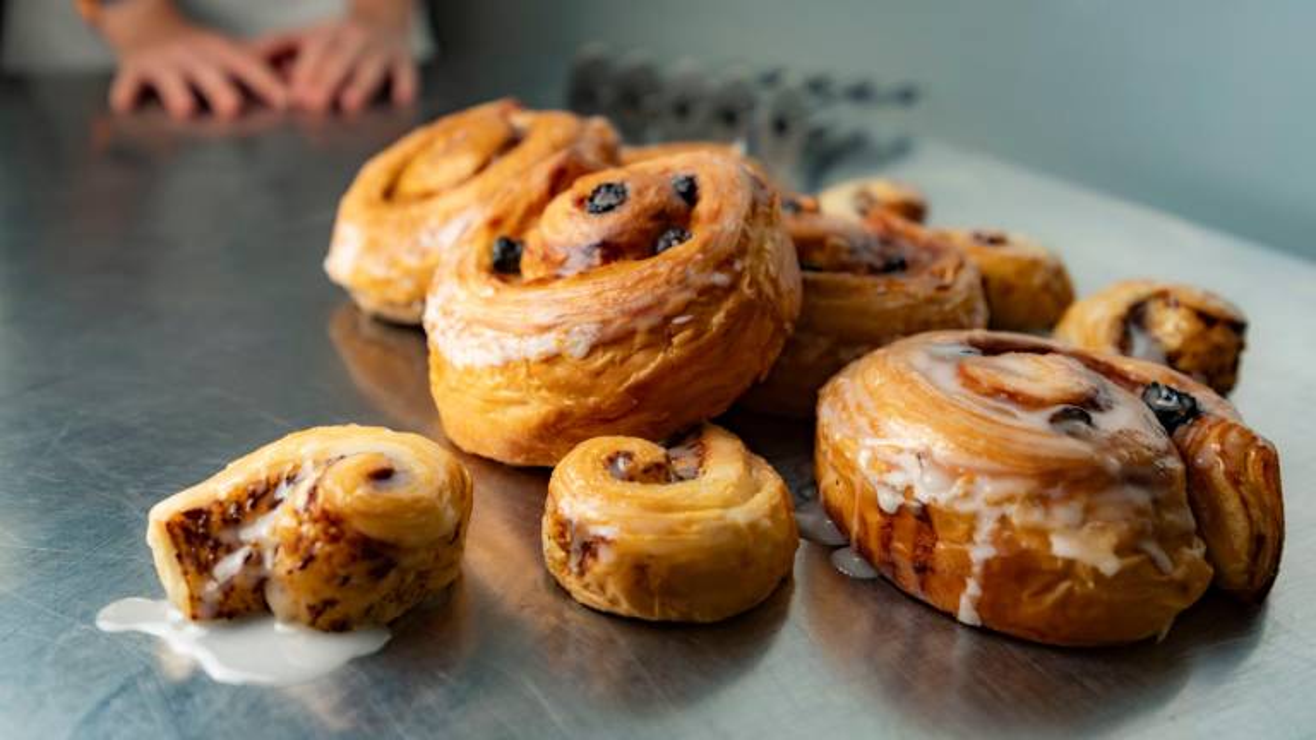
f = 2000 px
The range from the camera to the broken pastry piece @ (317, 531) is 48 cm.
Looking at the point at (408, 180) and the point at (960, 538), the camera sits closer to the point at (960, 538).
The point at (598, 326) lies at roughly 54 cm from the camera.
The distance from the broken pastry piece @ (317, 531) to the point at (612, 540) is 7 cm.
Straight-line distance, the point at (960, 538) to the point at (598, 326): 12 cm.
